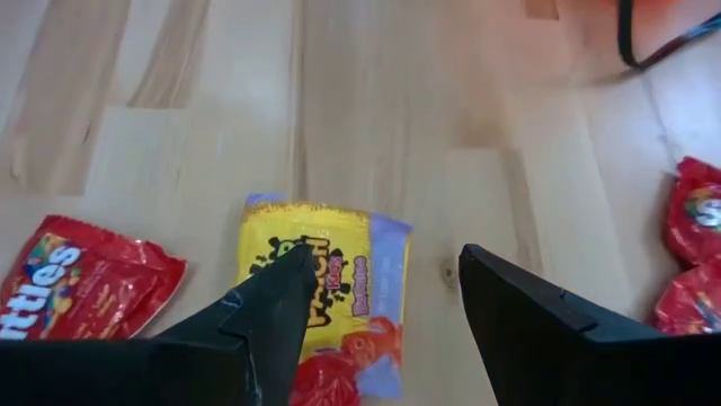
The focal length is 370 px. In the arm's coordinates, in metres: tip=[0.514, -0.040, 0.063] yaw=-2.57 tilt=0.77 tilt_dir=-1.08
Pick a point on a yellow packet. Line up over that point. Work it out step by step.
Yellow packet: at (327, 287)
Where the gripper would land: (373, 292)
Offset right in the picture ≈ -0.020 m
Offset up in the picture ≈ 0.002 m
Picture right, in the arm's axes = (cos(yaw), sin(yaw)) = (cos(-2.57), sin(-2.57)) = (-0.841, -0.541)
Picture up, in the arm's axes = (-sin(yaw), cos(yaw)) = (0.541, -0.841)
Move = offset right * picture right + offset up * picture up = -0.020 * (-0.841, -0.541) + 0.002 * (0.541, -0.841) = (0.018, 0.009) m
New position = tip + move = (0.514, -0.040) + (0.018, 0.009) = (0.532, -0.031) m
Length of the move = sqrt(0.018^2 + 0.009^2) = 0.02012 m
Lined up to begin with (within 0.02 m)? 0.02012 >= 0.02, so no
